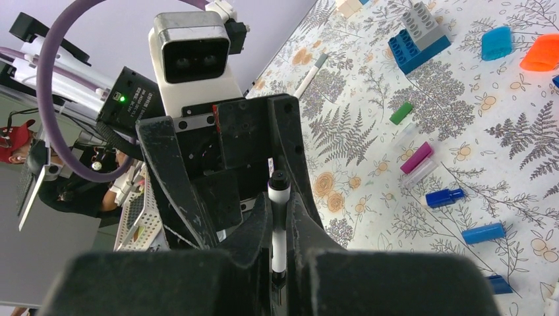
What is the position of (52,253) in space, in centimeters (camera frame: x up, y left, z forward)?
(-64.5, 161.3, 197.7)

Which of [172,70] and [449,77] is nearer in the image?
[172,70]

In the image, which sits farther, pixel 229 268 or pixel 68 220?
pixel 68 220

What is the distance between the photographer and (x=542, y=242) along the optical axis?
222mm

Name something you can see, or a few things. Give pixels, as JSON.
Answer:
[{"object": "white pen", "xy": [279, 234]}]

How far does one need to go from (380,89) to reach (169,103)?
0.326 meters

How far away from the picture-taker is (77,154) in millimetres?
879

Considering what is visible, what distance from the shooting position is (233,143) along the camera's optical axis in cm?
20.7

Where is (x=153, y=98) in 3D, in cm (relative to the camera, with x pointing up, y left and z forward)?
(5.5, 11.2, 24.6)

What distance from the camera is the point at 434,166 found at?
1.015 ft

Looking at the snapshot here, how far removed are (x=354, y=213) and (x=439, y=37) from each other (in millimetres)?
245

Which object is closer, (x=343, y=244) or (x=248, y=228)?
(x=248, y=228)

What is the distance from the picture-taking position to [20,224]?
94.1cm

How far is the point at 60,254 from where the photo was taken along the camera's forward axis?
2015 mm

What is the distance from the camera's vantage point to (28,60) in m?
0.344

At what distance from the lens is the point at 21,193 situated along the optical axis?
2.897 ft

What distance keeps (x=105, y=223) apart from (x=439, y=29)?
107.58 inches

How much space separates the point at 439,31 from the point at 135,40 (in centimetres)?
73.0
